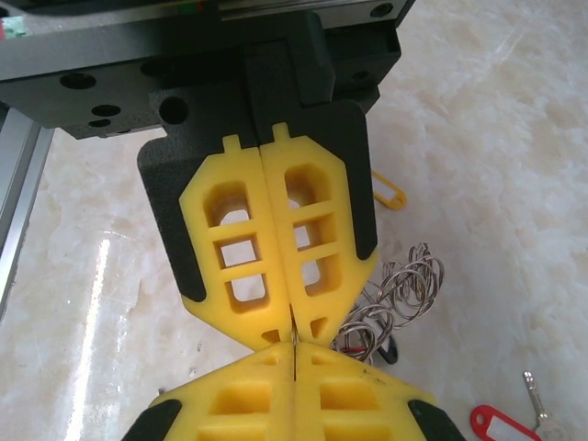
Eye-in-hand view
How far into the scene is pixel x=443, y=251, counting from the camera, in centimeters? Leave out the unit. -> 29.4
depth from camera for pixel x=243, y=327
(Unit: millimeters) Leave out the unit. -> 92
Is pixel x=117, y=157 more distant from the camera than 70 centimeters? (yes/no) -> no
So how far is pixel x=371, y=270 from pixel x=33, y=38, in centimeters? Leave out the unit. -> 8.9
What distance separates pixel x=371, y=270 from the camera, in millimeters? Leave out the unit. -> 95
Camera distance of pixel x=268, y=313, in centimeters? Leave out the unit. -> 9.2
